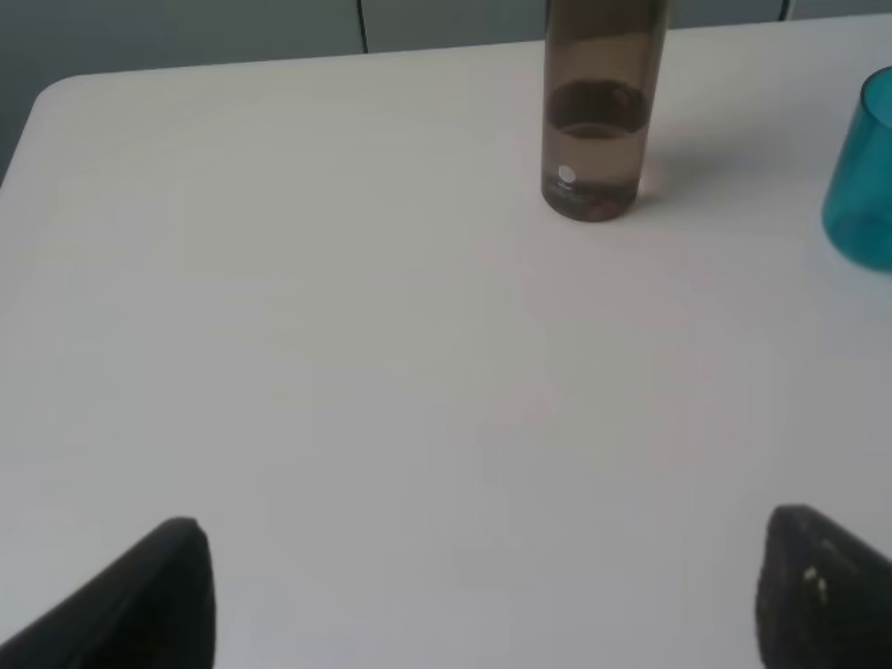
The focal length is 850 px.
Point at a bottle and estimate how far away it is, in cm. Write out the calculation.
Location: (602, 42)
Endpoints: (544, 106), (650, 112)
Size in the image = √((650 - 544)² + (112 - 106)²) = 106 px
Actual size ≈ 5.7 cm
Depth = focal length · actual size / size in the image = 850 · 5.7 / 106 = 45.7 cm
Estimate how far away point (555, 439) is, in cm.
40.9
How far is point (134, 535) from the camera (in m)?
0.38
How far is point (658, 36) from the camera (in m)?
0.42
